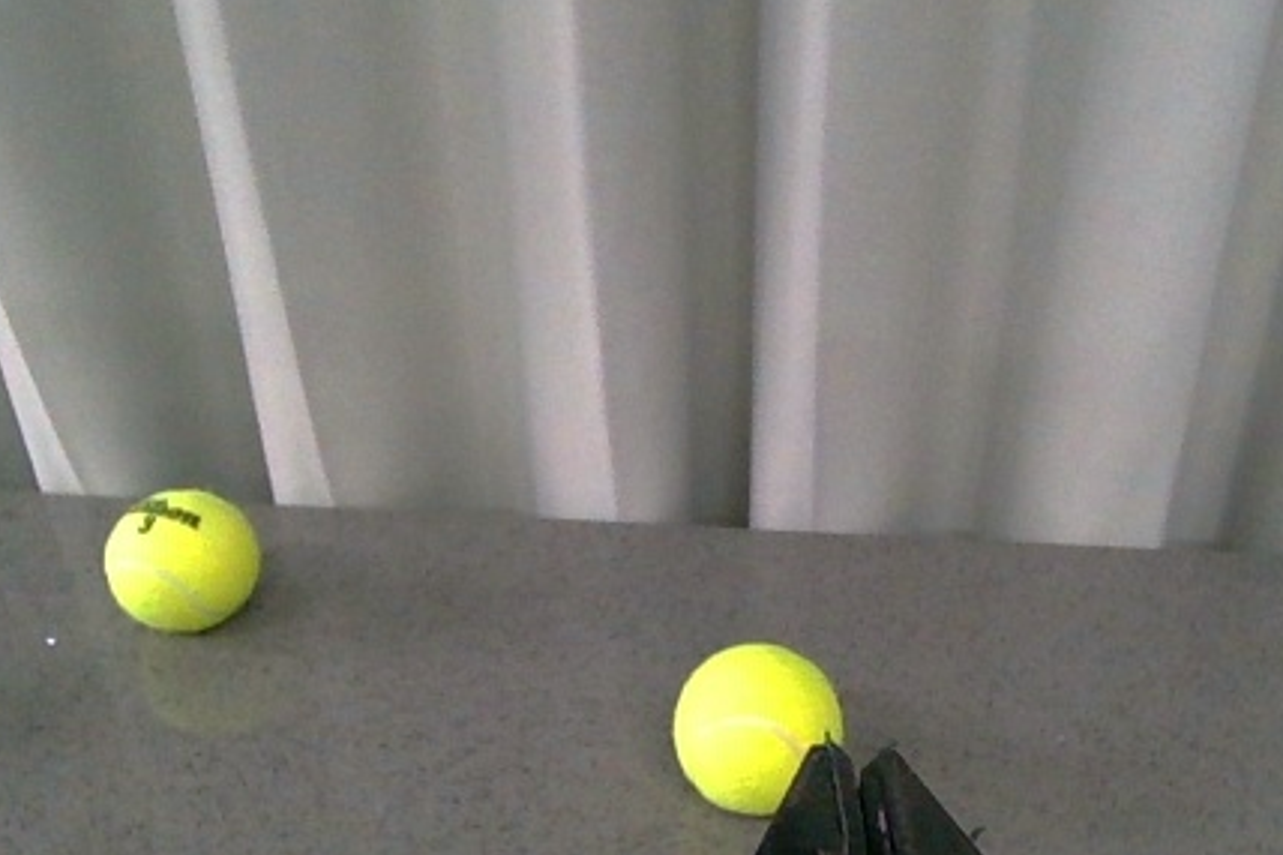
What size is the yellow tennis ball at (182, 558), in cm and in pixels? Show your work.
Physical size ~ 6.8 cm
Opposite edges: (182, 490), (182, 631)
Apparent size = 631 - 490 = 141 px
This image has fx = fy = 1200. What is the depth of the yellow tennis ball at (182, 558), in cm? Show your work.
Distance = focal length * physical size / apparent size = 1200 * 6.8 / 141 = 57.9 cm
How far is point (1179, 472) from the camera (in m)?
0.667
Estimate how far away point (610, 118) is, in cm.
56.0
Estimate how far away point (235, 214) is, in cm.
59.4
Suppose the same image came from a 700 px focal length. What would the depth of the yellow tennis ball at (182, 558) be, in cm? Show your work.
Distance = focal length * physical size / apparent size = 700 * 6.8 / 141 = 33.8 cm
